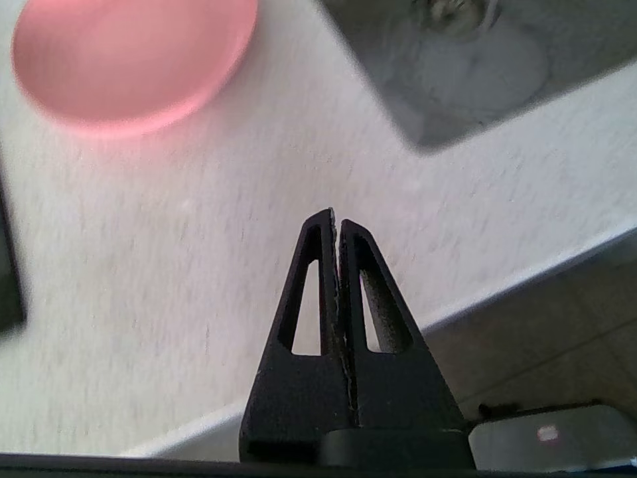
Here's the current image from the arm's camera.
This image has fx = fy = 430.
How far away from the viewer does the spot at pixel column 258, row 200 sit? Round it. 0.30 metres.
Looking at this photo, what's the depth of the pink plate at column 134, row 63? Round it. 0.34 metres.
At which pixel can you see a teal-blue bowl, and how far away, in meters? I don't see a teal-blue bowl.
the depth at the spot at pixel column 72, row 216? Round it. 0.30 metres.
